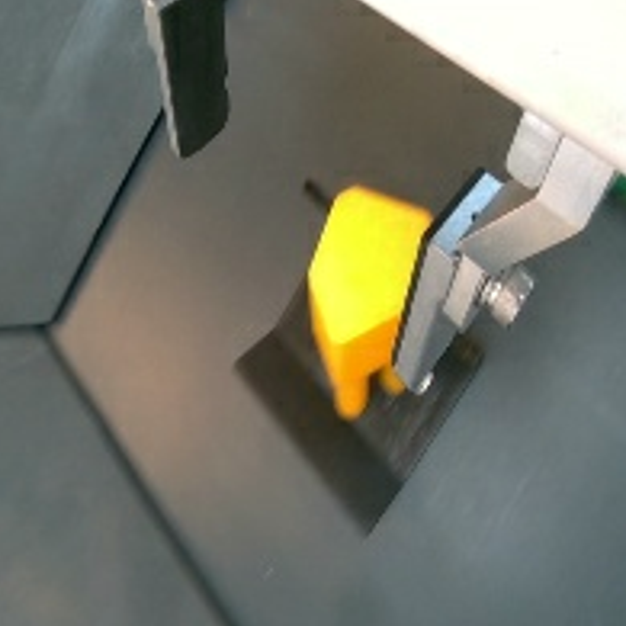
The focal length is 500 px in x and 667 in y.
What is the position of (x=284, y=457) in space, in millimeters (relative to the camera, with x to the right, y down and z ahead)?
(-21, 78, 359)

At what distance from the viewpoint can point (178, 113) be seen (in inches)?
5.78

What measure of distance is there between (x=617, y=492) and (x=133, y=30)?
40.9cm

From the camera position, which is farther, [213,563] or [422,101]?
[213,563]

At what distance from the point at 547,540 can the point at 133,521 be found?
0.940 ft

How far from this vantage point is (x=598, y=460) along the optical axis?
0.982 ft

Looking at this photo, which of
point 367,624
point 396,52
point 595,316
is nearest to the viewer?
point 595,316

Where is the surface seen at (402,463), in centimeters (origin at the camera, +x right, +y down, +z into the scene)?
(5.7, 7.3, 32.7)

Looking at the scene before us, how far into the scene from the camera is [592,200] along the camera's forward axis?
82mm

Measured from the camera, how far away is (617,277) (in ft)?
1.00

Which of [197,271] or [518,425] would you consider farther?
[197,271]

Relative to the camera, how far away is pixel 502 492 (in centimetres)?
31.3

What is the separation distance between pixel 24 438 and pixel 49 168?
0.549 feet

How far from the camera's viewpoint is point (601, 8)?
6.0 centimetres

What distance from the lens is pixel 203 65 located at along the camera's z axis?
14.8 cm

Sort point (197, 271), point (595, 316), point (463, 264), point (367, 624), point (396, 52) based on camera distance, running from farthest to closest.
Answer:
point (197, 271) → point (396, 52) → point (367, 624) → point (595, 316) → point (463, 264)

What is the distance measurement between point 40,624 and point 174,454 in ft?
0.41

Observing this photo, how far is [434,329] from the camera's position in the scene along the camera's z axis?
12.2cm

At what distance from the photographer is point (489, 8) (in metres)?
0.07

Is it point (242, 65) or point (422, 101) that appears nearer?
point (422, 101)

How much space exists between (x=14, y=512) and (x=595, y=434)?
397 millimetres

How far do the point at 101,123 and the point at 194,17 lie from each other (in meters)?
0.30

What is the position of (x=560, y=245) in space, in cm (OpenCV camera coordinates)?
(14.9, -3.1, 31.4)
